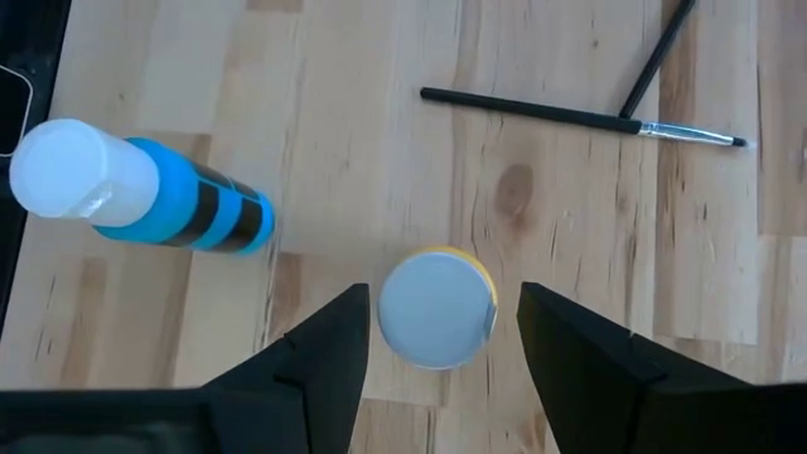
[request] Would a stick that only spans the distance from the camera to the white cap at (x=82, y=175) be long enough to touch the thin paintbrush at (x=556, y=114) from the camera?
[reply] no
[request] Going sideways from the left border of the picture to the white cap at (x=82, y=175), would the path cross the thin paintbrush's horizontal position?
[reply] no
[request] If you stuck a marker halfway between the thin paintbrush and the white cap at (x=82, y=175), which side of the marker would the thin paintbrush be on, right or left?
[reply] right
